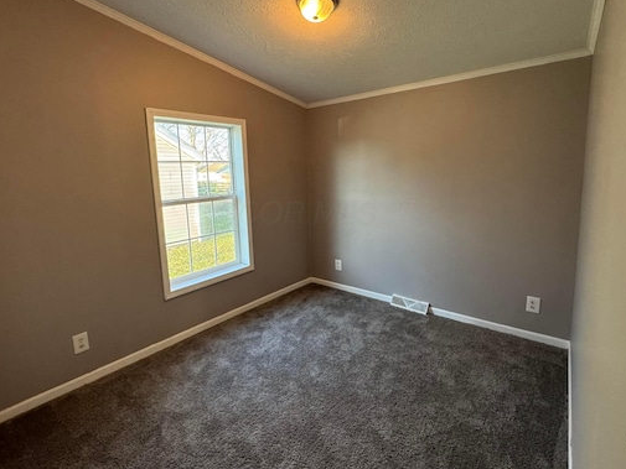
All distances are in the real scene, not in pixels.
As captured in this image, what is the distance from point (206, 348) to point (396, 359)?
1.43 metres

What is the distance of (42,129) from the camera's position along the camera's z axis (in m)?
1.80

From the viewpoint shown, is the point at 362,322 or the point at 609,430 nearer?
the point at 609,430

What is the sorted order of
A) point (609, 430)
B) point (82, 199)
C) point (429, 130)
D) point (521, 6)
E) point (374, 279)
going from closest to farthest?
point (609, 430) → point (521, 6) → point (82, 199) → point (429, 130) → point (374, 279)

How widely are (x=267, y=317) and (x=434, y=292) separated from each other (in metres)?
1.55

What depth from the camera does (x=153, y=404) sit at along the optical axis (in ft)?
6.52

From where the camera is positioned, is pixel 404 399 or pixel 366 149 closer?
pixel 404 399

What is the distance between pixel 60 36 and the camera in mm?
1801

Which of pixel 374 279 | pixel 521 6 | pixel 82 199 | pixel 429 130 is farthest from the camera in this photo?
pixel 374 279

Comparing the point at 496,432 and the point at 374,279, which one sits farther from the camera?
the point at 374,279

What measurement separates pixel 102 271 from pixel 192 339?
92cm

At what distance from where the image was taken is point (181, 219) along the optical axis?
8.90 ft

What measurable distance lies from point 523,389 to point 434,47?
2243 mm

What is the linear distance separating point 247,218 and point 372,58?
173cm

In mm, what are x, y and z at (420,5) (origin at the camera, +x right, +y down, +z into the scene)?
(586, -1258, 1737)

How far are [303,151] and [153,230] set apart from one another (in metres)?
1.85

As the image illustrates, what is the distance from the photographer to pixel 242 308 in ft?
10.4

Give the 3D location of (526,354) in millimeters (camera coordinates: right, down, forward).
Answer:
(1507, 842, 2478)

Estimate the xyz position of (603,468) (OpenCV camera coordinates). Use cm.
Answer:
(66, 53, 82)

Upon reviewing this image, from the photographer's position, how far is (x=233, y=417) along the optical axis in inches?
74.5

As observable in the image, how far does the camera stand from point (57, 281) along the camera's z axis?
1.98m

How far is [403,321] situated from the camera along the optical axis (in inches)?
118

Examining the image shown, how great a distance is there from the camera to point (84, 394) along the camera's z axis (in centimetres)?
207
